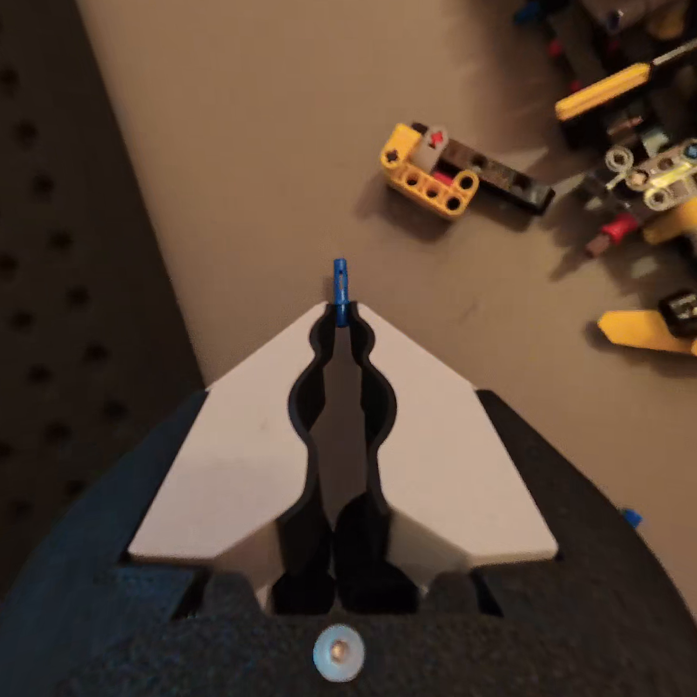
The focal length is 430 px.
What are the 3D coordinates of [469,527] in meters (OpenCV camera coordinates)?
(0.019, 0.028, 0.067)

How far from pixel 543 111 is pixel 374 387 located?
127 mm

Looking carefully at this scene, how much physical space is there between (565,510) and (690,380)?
0.12m

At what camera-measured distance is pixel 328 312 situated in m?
0.12

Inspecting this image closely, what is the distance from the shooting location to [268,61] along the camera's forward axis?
0.561 ft

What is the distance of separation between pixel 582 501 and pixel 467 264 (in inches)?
4.14

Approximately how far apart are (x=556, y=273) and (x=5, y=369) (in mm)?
203

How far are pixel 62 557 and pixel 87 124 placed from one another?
0.16 metres

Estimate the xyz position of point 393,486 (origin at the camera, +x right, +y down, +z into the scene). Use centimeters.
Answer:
(0.8, 2.4, 7.4)

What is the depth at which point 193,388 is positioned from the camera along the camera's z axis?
0.16 m

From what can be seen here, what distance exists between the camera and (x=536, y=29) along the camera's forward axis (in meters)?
0.16

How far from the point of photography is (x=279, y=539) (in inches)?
2.69

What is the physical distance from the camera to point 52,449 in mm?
156

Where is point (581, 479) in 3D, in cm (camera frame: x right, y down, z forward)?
(4.0, 2.3, 7.5)

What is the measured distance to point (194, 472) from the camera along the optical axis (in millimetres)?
76

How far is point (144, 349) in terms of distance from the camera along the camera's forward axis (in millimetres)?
156

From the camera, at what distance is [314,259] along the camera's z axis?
0.17 m
